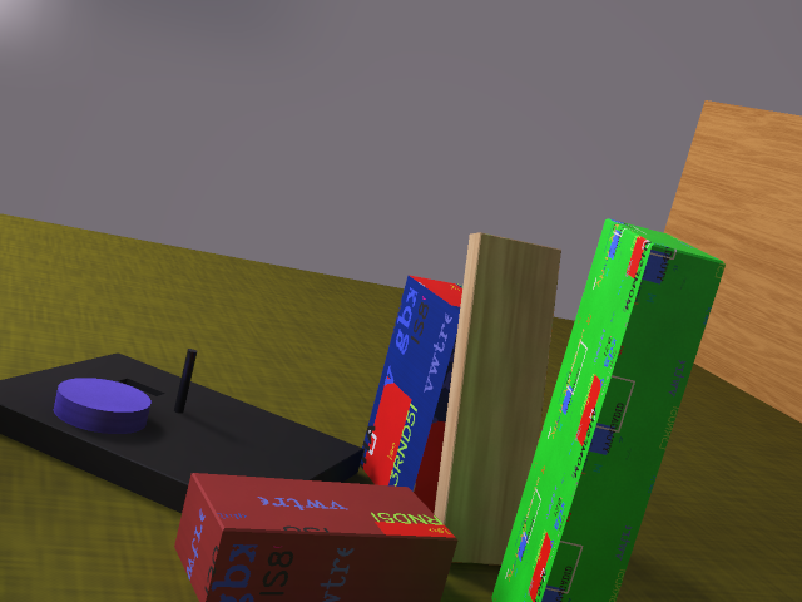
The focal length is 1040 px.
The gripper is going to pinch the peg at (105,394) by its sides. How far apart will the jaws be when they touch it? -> about 1.7 in
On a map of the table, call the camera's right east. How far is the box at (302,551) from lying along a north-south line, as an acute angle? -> about 62°
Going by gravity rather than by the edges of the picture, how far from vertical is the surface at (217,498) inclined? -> about 89°
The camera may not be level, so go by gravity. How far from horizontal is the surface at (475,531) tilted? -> about 72°
